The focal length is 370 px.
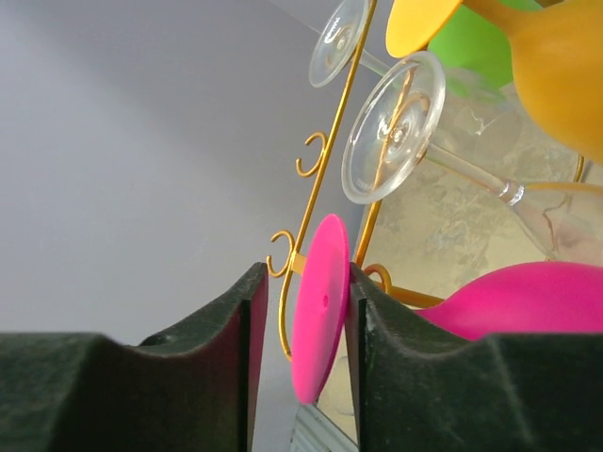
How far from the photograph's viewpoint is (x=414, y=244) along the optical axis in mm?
624

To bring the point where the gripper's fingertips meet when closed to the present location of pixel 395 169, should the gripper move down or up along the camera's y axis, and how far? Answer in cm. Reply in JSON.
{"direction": "up", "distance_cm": 4.1}

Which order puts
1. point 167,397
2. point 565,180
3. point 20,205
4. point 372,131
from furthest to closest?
1. point 20,205
2. point 565,180
3. point 372,131
4. point 167,397

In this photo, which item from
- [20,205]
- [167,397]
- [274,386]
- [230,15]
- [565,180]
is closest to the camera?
[167,397]

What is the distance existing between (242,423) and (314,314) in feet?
0.21

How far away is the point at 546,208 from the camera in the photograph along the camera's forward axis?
199 millimetres

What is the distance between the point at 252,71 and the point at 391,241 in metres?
0.41

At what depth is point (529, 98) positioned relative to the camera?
199 mm

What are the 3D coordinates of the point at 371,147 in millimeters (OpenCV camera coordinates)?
(31, -40, 177)

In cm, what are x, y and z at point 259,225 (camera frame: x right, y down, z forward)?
(-9.3, -1.1, 72.1)

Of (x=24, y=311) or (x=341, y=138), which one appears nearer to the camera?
(x=24, y=311)

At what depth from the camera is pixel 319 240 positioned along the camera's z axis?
167mm

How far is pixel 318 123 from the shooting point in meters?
0.77

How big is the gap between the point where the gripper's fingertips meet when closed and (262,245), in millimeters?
582

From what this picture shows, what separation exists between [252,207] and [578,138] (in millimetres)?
575

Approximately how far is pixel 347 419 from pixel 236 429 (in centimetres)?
64.4

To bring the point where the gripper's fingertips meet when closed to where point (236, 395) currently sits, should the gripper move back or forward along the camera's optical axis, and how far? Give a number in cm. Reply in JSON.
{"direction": "back", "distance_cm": 6.6}

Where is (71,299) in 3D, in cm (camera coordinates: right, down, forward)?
(-38.3, 11.1, 59.3)

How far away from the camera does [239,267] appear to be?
0.71 meters

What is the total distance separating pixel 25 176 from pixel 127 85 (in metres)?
0.21

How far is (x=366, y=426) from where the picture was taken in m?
0.09

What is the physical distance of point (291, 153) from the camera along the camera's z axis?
74.5 cm

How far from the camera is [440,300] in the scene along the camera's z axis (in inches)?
10.08

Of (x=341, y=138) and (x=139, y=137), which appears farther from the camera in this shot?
(x=341, y=138)

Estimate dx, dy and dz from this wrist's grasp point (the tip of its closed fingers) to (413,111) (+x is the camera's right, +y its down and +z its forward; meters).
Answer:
(0.045, -0.065, 0.003)

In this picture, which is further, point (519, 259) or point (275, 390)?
point (275, 390)

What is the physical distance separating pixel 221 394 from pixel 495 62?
32.0cm
